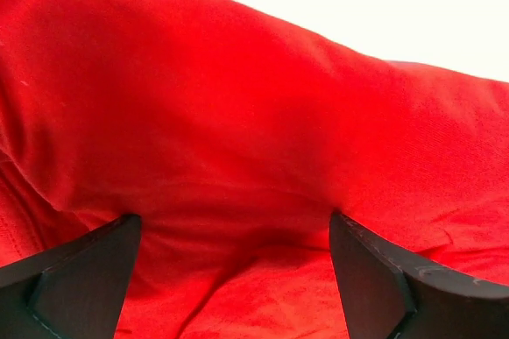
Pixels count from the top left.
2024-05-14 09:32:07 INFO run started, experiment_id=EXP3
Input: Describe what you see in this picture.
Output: A bunched-up red cloth fills most of the view in front of a white background, with two dark gripper fingers reaching in from the lower corners.
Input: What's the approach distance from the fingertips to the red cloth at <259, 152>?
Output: 0.8 cm
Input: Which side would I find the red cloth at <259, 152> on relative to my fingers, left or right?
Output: right
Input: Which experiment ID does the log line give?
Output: EXP3
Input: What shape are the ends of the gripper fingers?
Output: The dark fingers narrow toward their tips, like wedges.
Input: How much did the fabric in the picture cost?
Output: Can't tell from the photo.
